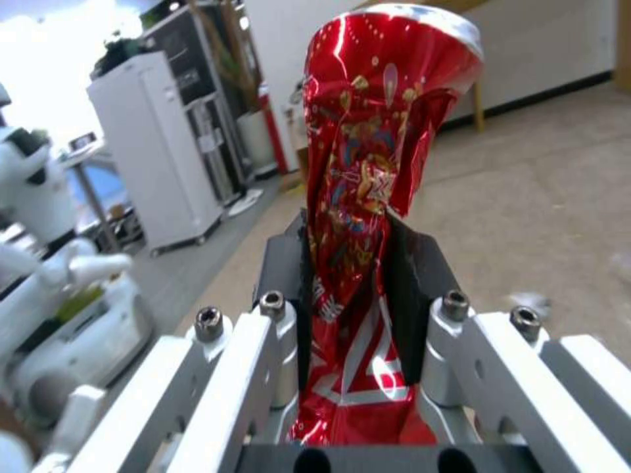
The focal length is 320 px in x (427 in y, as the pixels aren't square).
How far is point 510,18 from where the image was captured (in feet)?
6.65

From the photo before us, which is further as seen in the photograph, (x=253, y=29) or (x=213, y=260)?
(x=253, y=29)

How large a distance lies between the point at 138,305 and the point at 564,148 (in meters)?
2.17

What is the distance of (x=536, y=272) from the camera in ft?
3.36

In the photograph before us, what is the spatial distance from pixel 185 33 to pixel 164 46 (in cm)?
20.9

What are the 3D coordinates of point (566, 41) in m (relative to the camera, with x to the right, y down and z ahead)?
(1.550, -0.913, 1.979)

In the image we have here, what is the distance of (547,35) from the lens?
200.1 centimetres

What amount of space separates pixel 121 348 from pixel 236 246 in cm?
83.4

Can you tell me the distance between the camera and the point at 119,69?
6.959 feet

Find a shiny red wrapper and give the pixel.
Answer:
(374,163)

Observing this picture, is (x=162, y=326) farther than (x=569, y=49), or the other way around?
(x=569, y=49)

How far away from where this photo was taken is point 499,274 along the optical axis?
1.08 meters

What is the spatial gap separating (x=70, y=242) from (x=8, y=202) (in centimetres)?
23.4

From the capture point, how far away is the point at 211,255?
2180 mm

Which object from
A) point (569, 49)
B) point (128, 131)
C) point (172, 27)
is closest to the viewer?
point (569, 49)

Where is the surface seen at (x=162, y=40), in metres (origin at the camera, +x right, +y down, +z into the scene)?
(-1.397, -1.334, 2.862)

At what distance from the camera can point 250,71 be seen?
310.1 cm

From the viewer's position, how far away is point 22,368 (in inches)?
51.47
